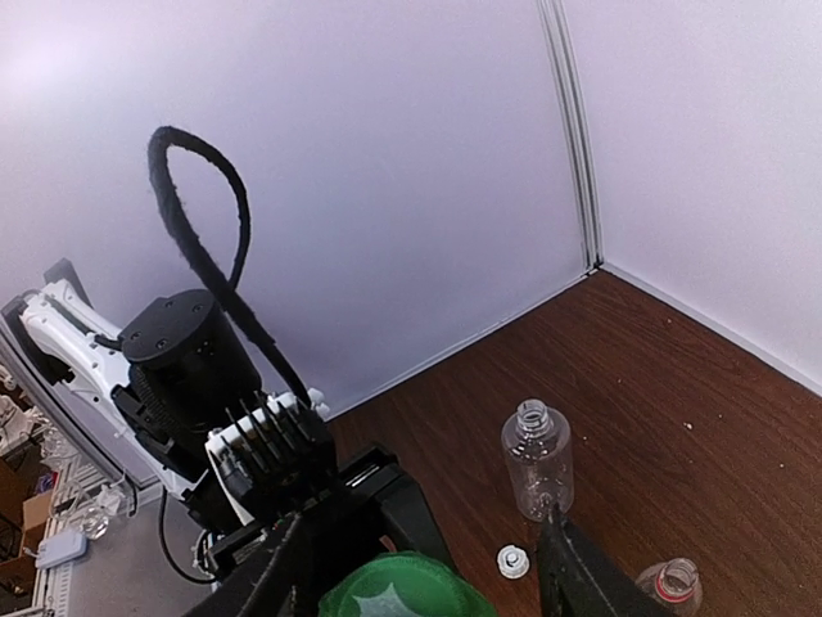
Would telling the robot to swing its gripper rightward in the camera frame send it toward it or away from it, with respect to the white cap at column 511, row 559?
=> toward it
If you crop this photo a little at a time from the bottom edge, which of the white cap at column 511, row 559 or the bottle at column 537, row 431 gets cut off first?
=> the white cap
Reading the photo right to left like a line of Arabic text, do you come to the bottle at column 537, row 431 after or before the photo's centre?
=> before
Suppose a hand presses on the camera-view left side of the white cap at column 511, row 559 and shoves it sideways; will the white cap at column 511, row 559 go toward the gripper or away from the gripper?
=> away from the gripper
